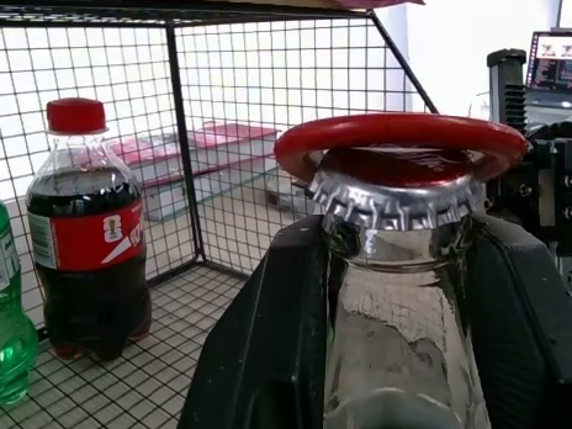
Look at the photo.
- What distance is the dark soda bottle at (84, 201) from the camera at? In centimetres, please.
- 27.6 cm
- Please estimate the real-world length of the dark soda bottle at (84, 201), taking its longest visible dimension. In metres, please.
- 0.158 m
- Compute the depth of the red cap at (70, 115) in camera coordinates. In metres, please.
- 0.259 m
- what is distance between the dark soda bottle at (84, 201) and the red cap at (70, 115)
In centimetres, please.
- 5.0 cm
